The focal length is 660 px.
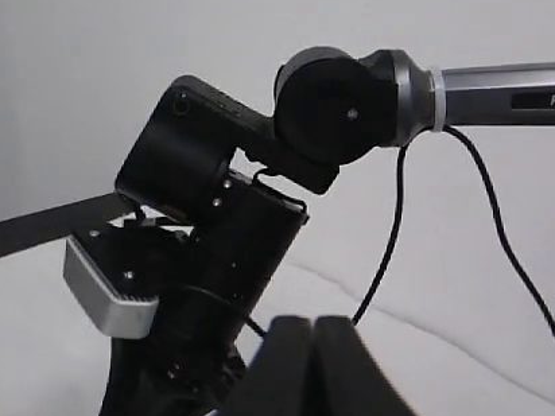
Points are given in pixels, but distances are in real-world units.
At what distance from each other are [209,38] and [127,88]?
16.3 centimetres

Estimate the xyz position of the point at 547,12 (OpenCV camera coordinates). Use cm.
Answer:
(27.4, -19.9, 66.4)

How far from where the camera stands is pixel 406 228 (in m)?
0.844

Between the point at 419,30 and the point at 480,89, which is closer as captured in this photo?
the point at 480,89

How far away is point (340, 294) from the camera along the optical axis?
879mm

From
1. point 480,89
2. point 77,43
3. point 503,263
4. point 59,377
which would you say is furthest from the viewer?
point 77,43

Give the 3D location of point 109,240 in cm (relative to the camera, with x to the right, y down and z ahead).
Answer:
(-8.6, 1.6, 34.7)

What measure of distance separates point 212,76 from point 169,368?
0.579 m

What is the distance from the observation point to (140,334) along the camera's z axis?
363 mm

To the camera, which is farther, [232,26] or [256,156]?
[232,26]

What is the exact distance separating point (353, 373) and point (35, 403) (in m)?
0.493

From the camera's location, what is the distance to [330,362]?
98 millimetres

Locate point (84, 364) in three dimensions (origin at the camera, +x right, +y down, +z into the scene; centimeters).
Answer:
(-16.7, 13.5, 59.0)

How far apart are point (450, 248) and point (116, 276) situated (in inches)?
22.40

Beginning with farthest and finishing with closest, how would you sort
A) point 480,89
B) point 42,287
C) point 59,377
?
point 42,287 > point 59,377 > point 480,89

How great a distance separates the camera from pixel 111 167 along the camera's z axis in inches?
40.06

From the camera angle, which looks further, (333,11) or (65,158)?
(65,158)

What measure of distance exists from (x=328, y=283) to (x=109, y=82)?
430 mm

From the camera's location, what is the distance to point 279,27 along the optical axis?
0.820 metres

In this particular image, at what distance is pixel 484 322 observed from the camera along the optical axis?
829mm

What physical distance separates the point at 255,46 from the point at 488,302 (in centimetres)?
43.4

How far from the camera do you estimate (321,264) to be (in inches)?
35.91

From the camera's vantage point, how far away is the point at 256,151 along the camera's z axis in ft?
1.227
